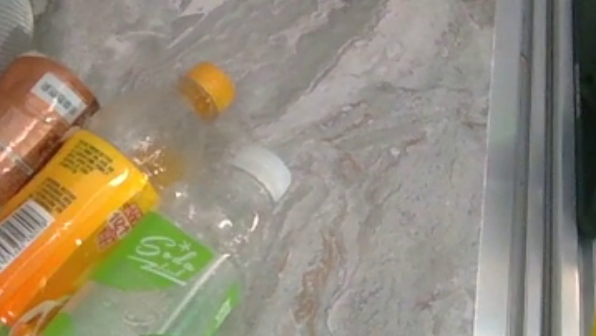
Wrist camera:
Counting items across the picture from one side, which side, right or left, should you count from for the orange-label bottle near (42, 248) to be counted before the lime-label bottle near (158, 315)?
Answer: Left.
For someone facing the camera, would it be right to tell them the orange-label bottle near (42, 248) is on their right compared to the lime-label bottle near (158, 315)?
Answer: Yes.
